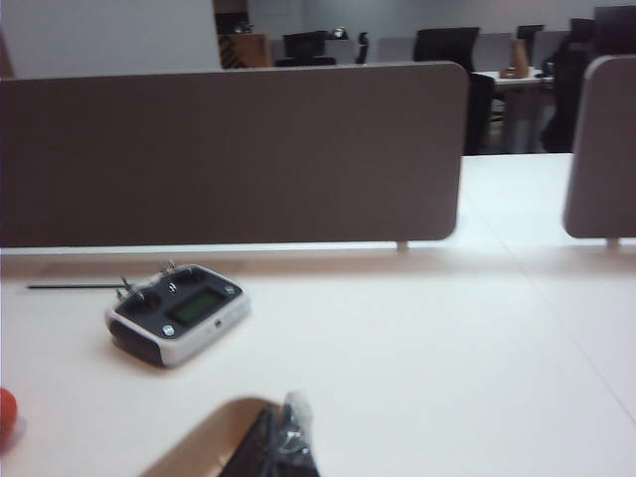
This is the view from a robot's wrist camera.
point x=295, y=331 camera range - 662 mm
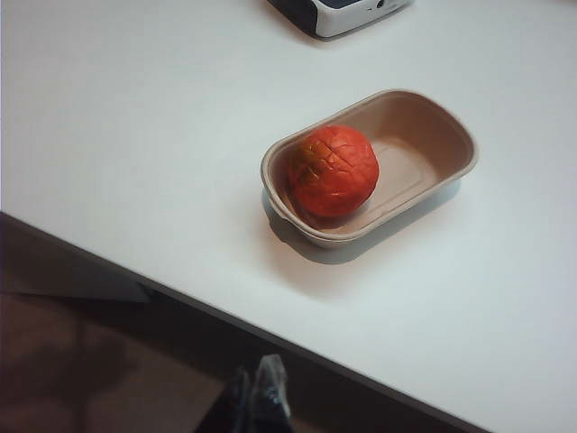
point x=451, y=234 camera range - 363 mm
